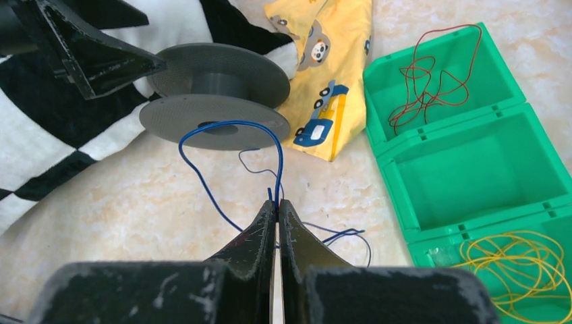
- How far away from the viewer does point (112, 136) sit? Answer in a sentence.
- That's 18.8 inches.
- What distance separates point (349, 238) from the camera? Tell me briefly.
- About 16.7 inches.
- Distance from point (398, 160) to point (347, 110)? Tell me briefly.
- Looks like 4.0 inches.
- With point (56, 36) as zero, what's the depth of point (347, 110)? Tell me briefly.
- 6.7 inches farther.
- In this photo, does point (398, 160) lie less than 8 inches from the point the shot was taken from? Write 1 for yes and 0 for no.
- 0
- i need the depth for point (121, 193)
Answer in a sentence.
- Point (121, 193) sits about 21.2 inches away.
